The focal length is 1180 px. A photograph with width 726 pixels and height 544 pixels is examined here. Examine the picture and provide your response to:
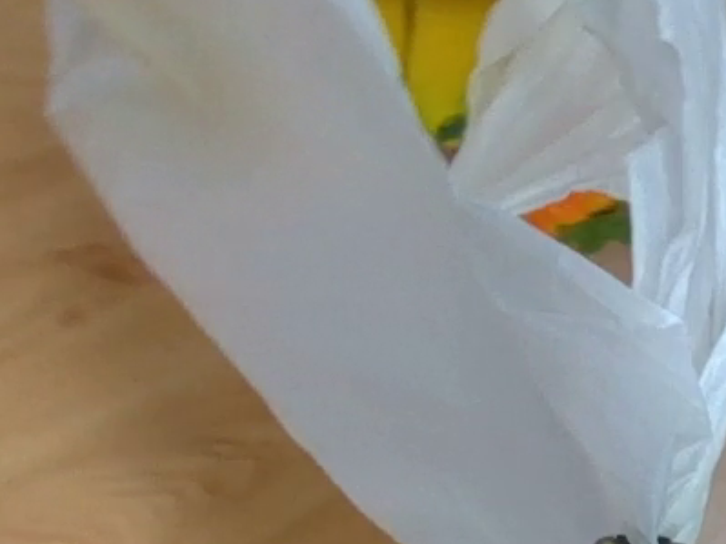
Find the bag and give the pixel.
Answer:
[290,219]

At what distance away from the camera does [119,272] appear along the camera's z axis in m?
0.443

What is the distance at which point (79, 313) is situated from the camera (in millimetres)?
440

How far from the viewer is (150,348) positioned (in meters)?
0.440

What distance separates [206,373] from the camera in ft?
1.441

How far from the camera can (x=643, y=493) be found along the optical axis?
0.145m

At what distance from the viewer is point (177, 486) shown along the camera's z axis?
1.414ft

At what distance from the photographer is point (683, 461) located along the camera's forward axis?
0.144 m

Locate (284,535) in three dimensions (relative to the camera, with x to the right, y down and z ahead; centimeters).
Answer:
(-2.7, 9.4, 43.1)

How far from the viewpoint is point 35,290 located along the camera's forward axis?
1.445 ft
